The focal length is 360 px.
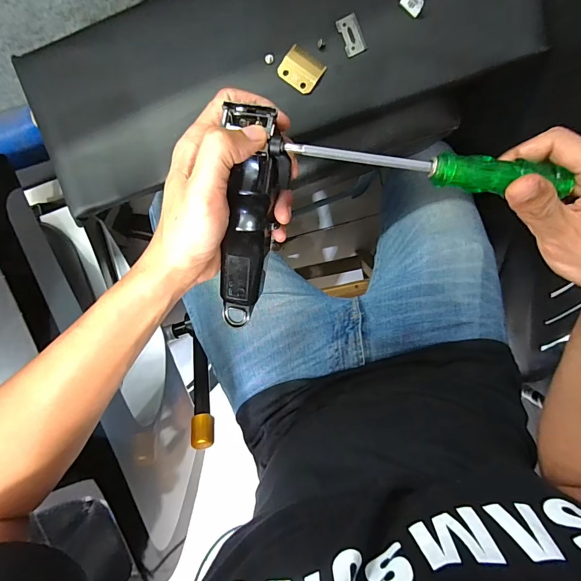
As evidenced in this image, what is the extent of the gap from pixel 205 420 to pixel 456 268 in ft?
1.343

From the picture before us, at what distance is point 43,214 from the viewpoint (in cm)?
57.1

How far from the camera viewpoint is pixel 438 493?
0.910ft

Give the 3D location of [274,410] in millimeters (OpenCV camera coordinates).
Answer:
(-21, 159, 489)

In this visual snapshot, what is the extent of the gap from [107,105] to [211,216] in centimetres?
32.2

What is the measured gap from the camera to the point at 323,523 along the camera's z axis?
265 mm

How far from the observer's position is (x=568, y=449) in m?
0.359

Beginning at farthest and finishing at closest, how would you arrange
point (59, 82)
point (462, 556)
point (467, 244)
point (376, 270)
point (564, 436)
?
point (376, 270)
point (467, 244)
point (59, 82)
point (564, 436)
point (462, 556)

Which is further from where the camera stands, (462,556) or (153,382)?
(153,382)

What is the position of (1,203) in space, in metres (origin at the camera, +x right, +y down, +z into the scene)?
(-0.253, -0.076, 0.303)

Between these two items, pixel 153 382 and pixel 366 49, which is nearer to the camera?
pixel 366 49

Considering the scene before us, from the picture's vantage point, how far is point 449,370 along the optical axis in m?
0.470

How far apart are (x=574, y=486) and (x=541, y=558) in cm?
20.0

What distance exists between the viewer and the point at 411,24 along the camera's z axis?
38.1 cm

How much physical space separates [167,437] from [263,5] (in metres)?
0.750

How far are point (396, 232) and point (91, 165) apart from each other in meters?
0.450

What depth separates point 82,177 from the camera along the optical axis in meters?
0.447

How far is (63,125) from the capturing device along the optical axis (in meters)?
0.433

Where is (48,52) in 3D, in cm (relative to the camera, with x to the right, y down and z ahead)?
(-29.7, -29.3, 42.0)

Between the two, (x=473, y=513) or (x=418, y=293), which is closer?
(x=473, y=513)

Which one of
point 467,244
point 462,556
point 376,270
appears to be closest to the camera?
point 462,556

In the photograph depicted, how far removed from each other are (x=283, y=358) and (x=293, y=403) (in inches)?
2.44

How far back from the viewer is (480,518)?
0.797 ft
